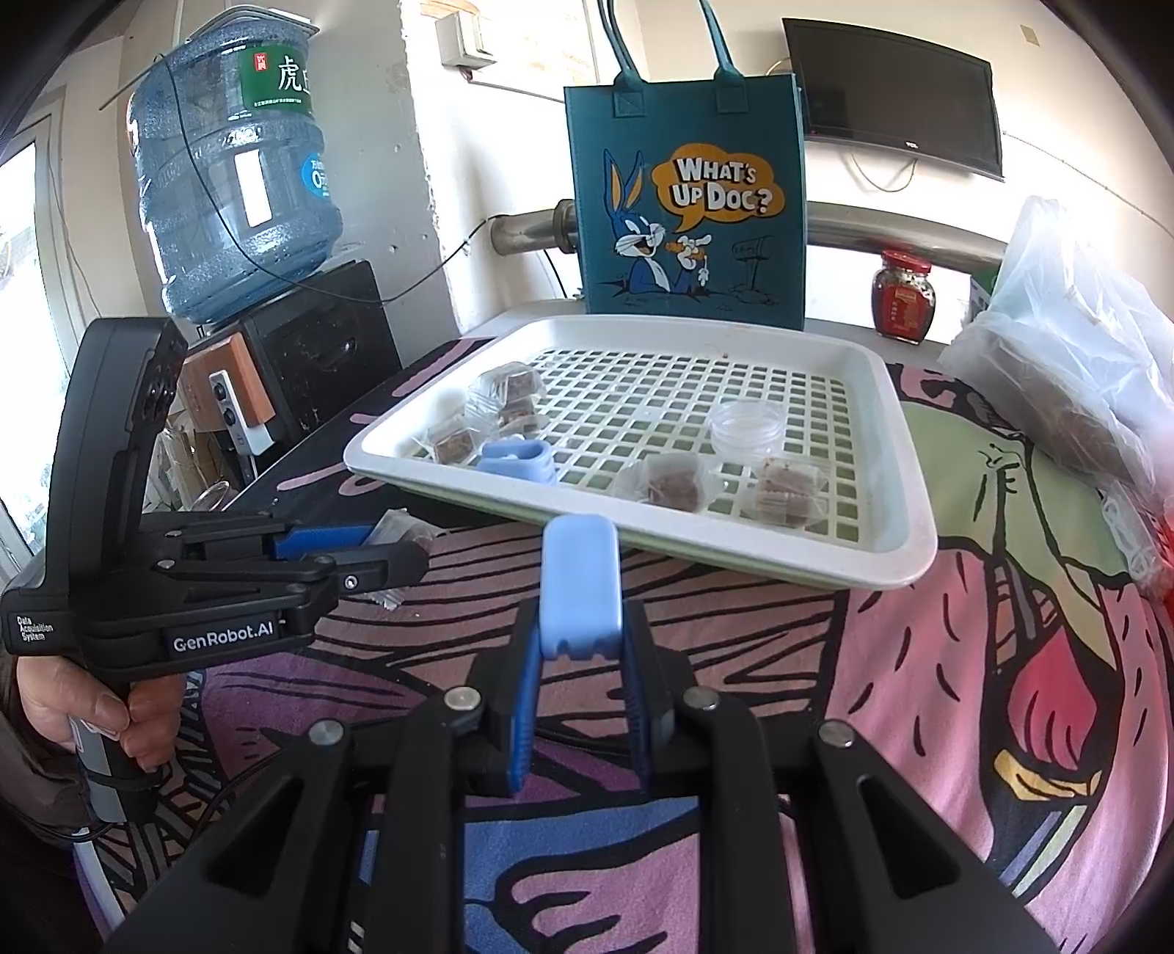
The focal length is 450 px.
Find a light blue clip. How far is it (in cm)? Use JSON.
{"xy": [580, 601], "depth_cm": 10.9}
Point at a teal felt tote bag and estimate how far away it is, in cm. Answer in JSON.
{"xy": [690, 207], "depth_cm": 40.2}
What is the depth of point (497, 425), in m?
0.267
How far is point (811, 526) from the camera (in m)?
0.188
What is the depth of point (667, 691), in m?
0.081
